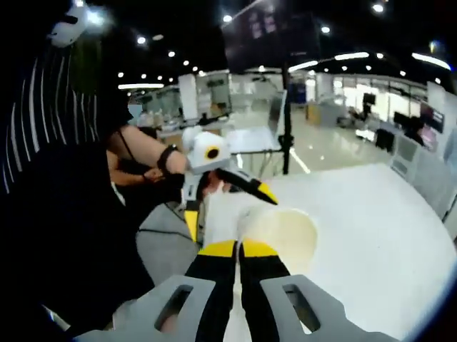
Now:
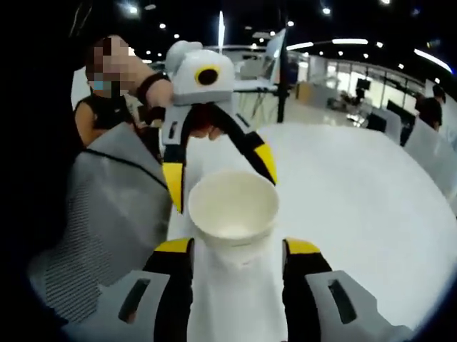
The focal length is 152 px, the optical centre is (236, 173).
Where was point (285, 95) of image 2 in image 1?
[289, 144]
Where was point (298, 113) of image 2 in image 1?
[309, 135]
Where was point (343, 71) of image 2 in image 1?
[349, 86]
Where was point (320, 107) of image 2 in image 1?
[329, 126]
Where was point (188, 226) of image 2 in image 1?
hidden
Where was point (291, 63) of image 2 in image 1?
[298, 83]
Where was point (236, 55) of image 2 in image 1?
[245, 78]
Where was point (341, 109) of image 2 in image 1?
[350, 126]
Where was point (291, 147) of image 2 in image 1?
[288, 204]
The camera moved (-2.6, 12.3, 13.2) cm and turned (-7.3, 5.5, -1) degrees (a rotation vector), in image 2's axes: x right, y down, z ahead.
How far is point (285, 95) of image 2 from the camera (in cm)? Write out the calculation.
In image 1: (289, 144)
Lens distortion: too large to triangulate
Depth ≈ 62.7 cm
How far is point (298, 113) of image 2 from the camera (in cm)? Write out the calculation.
In image 1: (309, 135)
Lens distortion: too large to triangulate
Depth ≈ 356.6 cm
